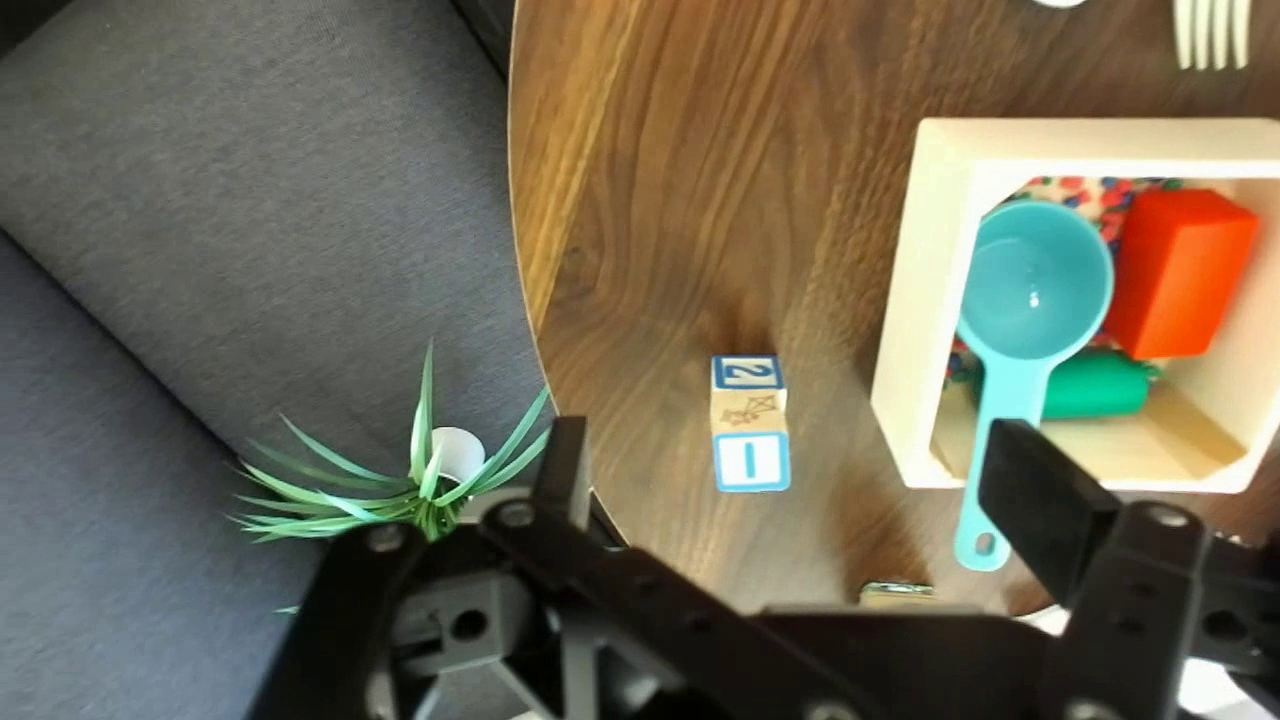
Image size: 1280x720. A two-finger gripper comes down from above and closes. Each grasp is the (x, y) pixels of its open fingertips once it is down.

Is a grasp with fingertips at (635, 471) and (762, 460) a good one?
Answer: No

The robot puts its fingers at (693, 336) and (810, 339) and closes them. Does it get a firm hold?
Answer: No

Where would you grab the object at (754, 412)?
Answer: [[685, 418], [806, 418]]

